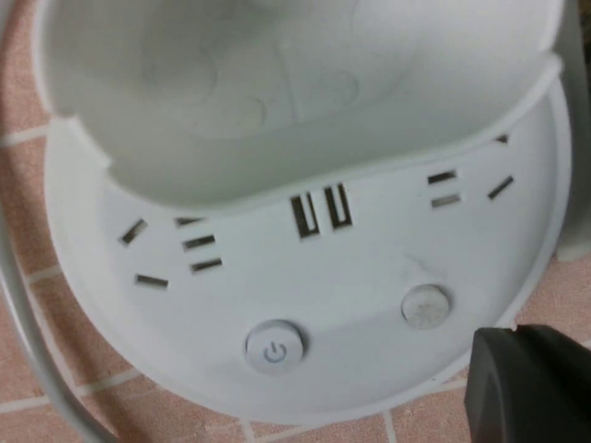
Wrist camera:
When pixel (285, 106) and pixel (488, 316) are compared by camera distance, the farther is pixel (488, 316).
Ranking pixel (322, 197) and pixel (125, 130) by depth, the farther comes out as pixel (322, 197).
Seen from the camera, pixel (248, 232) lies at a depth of 14.1cm.
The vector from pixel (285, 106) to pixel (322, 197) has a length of 2.4cm.
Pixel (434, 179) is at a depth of 14.3cm.
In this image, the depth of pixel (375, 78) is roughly 13.4cm.
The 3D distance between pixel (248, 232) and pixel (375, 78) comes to 4.9cm.
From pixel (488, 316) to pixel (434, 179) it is 4.6cm.
